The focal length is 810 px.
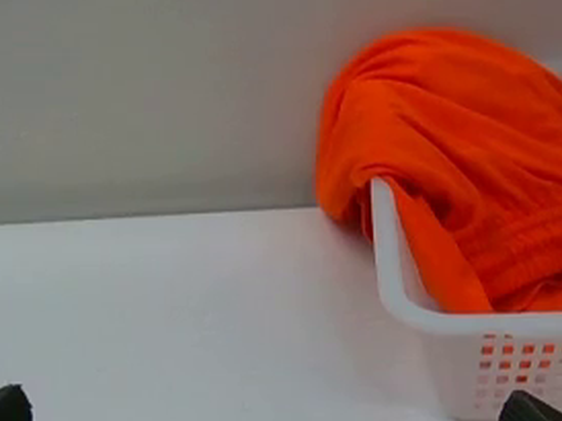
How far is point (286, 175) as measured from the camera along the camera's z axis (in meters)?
0.757

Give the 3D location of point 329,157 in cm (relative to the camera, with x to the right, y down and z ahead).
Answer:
(3.8, -4.0, 63.7)

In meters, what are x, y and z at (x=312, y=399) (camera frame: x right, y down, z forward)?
(0.020, 0.120, 0.501)

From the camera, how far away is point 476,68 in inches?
25.31

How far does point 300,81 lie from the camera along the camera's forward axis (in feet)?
2.329

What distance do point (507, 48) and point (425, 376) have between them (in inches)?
11.60

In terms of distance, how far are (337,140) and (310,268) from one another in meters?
0.101

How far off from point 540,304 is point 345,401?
0.513 feet

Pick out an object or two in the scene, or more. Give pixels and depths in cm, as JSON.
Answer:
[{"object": "shorts", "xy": [468, 167], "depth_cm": 56.4}]

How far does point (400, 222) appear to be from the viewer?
50.2 centimetres

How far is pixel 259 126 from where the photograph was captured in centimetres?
73.3

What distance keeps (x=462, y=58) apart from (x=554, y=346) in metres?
0.303

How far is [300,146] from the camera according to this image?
74.2cm

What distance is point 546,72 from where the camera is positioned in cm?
65.6

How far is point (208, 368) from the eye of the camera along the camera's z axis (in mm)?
536

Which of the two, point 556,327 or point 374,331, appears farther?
point 374,331

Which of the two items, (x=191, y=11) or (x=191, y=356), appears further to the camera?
(x=191, y=11)
